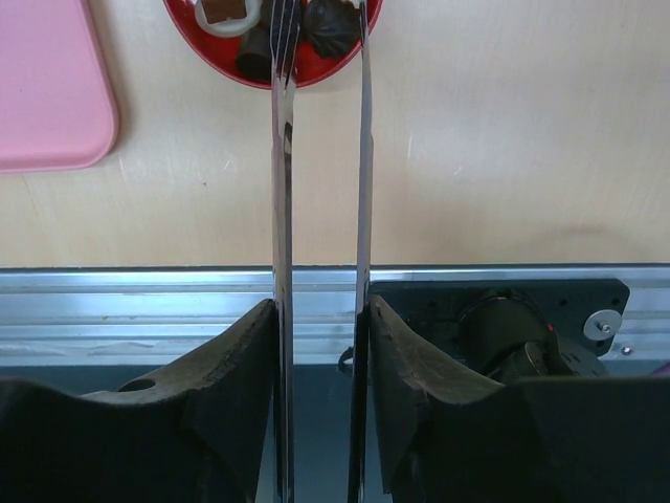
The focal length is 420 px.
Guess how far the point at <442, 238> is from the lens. 11.6 inches
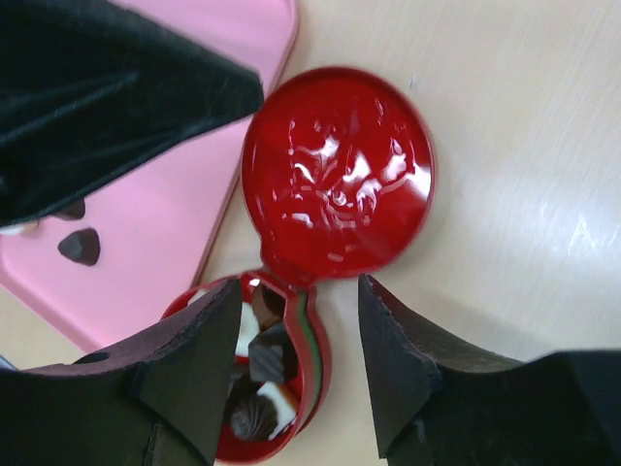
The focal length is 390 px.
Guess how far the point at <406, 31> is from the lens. 8.7 inches
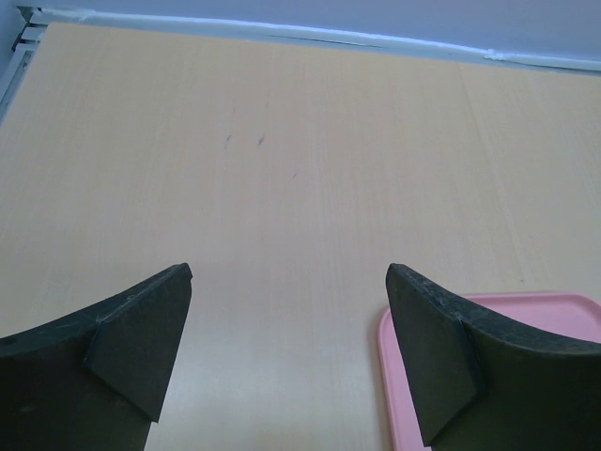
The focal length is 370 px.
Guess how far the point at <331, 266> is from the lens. 12.8 inches
